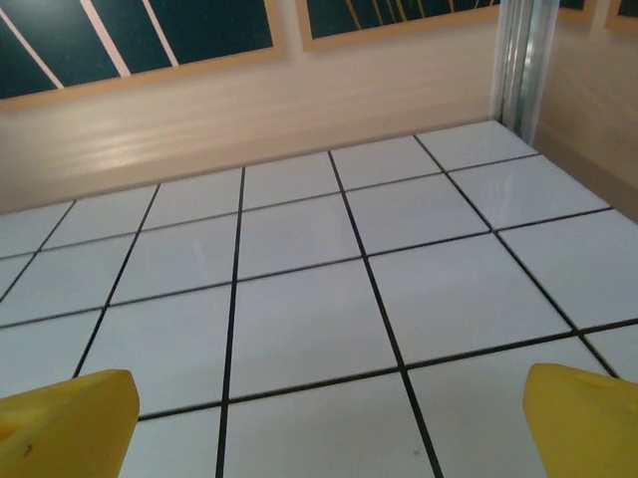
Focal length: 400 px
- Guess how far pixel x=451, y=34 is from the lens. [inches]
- 17.2 inches
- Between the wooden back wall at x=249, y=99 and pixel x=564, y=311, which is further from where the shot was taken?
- the wooden back wall at x=249, y=99
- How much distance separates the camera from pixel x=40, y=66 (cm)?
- 41.1 centimetres
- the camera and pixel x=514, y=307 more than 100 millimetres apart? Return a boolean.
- true
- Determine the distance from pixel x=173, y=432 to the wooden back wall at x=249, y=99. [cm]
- 35.9 centimetres
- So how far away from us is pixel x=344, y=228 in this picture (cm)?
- 33.1 centimetres
